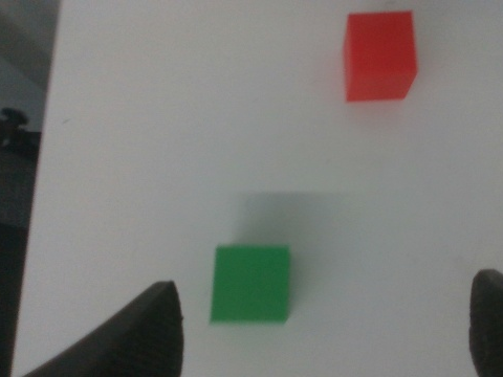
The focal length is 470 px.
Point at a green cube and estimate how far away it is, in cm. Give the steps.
Pixel: (250, 283)
Opposite edges: (249, 245), (249, 320)
Apparent span = 320 − 245 = 75 px
Physical span ≈ 4.9 cm
Distance from the camera = focal length × physical span ÷ apparent span = 470 × 4.9 ÷ 75 = 30.7 cm
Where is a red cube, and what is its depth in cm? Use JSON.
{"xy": [379, 45], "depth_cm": 35.1}
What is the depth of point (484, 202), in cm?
38.1
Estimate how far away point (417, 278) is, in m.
0.36
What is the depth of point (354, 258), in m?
0.37
